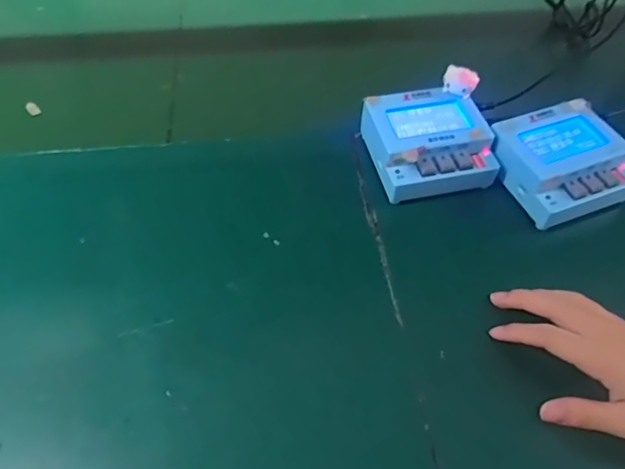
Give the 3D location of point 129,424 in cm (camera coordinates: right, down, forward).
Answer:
(-12.0, 12.5, 35.1)

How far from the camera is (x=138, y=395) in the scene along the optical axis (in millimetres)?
362

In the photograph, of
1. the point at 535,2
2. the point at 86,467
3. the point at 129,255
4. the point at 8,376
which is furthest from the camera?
the point at 535,2

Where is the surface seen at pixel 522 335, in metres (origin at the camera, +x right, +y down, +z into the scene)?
(0.150, 0.071, 0.370)

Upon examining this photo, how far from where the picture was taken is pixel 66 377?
0.366 meters

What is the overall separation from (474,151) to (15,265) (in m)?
0.400

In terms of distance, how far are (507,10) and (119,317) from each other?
69.0 cm

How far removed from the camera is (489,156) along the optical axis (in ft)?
1.528

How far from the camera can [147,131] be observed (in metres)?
0.618

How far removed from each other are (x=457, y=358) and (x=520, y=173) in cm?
17.4

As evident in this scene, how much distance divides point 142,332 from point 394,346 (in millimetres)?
186

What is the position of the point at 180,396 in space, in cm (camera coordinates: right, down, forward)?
(-9.1, 11.1, 36.5)

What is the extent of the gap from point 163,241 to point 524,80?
0.617m

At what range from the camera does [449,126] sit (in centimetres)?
46.7

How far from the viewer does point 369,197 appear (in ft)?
1.539

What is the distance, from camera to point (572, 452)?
1.096ft

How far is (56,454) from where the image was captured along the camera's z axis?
33.9cm

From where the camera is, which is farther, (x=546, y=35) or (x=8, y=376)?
(x=546, y=35)

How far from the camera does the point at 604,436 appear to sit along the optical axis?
335 millimetres

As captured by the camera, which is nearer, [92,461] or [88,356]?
[92,461]

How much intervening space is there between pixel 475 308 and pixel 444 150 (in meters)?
0.140

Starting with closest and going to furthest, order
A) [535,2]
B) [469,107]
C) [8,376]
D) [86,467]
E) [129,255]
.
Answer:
[86,467]
[8,376]
[129,255]
[469,107]
[535,2]

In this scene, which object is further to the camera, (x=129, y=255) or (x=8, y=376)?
(x=129, y=255)
